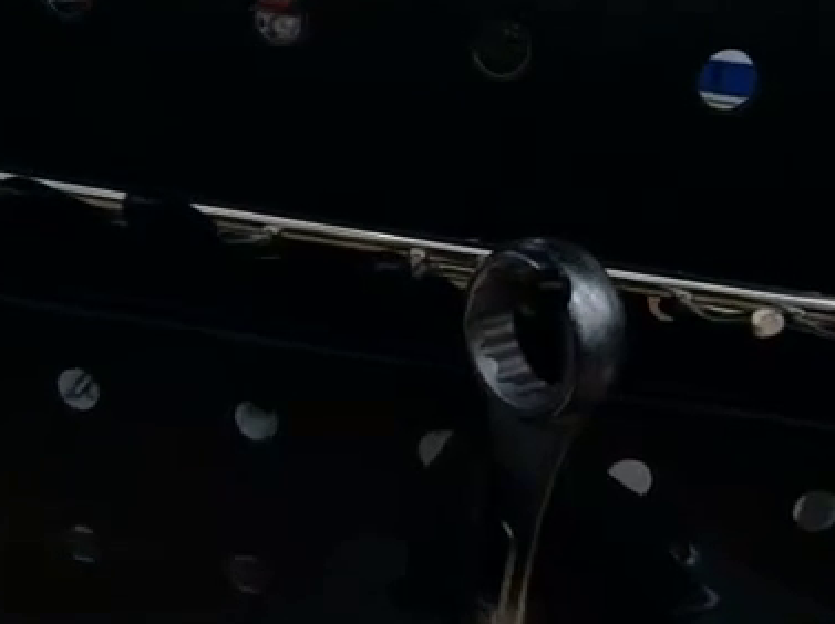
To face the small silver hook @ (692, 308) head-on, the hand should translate three centimetres right and two centimetres up.
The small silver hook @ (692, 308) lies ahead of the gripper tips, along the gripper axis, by two centimetres.
